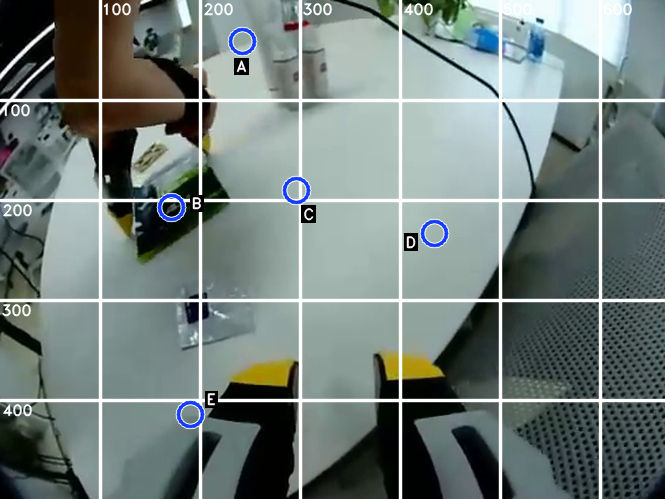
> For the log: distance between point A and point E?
303.7 cm.
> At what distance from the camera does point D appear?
20.2 cm.
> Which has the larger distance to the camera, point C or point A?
Point A.
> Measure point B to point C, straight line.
14.4 cm.
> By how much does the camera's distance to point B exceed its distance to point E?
11.1 cm.
